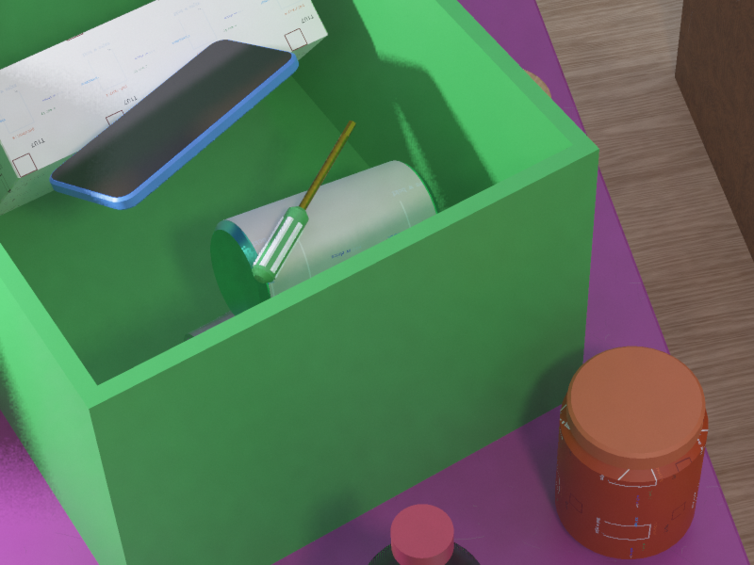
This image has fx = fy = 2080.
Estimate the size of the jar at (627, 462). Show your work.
True size: about 12.4 cm
Opposite edges: (612, 556), (646, 347)
Apparent size = sqrt((646 - 612)^2 + (556 - 347)^2) = 212 px
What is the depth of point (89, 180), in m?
1.14
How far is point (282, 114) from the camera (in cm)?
140.4
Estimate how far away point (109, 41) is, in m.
1.21
